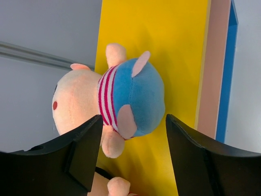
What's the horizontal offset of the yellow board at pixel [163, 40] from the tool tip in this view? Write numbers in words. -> right by four centimetres
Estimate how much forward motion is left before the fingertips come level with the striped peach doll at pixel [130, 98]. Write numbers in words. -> two centimetres
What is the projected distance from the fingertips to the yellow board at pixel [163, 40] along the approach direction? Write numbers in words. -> twelve centimetres
